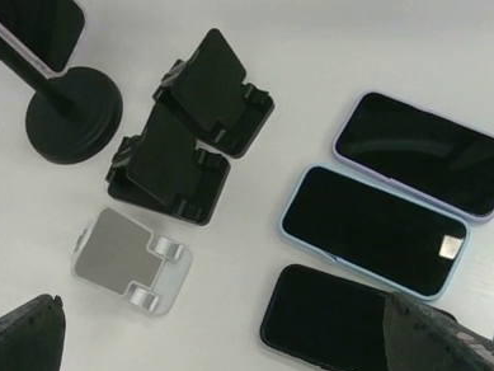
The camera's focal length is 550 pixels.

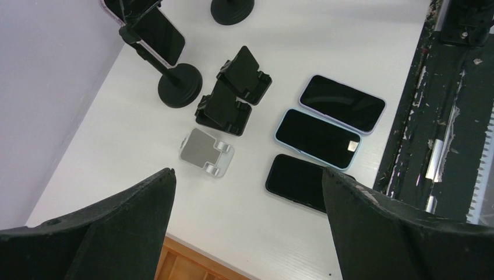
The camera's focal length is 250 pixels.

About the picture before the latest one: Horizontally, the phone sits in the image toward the right.
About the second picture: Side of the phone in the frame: right.
